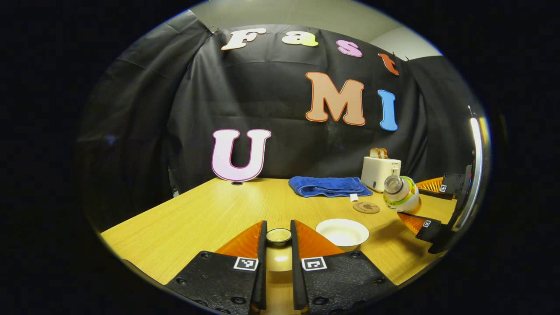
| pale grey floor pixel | No pale grey floor in view. |
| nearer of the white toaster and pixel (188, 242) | pixel (188, 242) |
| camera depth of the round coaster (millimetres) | 340 |
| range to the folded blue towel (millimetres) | 510 |
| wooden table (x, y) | (205, 218) |
